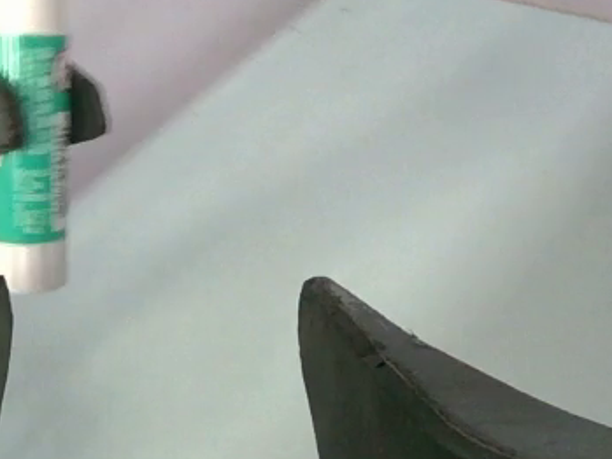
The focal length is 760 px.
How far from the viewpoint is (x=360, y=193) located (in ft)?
2.255

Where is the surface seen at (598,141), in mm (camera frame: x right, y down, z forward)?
(236, -74, 678)

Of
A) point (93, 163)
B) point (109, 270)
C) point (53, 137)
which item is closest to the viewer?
point (53, 137)

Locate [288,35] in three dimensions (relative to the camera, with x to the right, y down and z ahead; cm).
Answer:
(-2.3, -22.6, 88.6)

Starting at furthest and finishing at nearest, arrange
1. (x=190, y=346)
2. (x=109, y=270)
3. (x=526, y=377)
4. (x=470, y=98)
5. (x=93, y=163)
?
(x=93, y=163) > (x=470, y=98) > (x=109, y=270) > (x=190, y=346) > (x=526, y=377)

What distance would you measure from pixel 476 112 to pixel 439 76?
0.231 ft

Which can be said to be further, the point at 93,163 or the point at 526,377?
the point at 93,163

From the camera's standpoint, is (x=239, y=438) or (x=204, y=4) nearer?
(x=239, y=438)

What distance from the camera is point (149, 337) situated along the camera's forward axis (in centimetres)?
62.3

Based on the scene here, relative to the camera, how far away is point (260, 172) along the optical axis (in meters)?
0.736

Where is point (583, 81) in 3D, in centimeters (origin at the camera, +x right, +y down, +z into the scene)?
(24.2, -13.4, 73.2)

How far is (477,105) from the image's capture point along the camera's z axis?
73.7 cm

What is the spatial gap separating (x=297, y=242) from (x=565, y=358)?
0.226 meters

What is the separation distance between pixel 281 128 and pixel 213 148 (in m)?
0.072

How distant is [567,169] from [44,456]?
477 mm

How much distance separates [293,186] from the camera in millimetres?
712

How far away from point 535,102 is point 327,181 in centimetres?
19.7

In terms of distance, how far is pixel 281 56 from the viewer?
0.864m

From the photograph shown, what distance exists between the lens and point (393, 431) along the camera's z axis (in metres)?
0.086

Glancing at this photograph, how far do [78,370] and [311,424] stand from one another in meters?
0.206

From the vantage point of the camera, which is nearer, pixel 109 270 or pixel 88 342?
pixel 88 342

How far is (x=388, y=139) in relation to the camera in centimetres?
72.9

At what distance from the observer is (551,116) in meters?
0.708
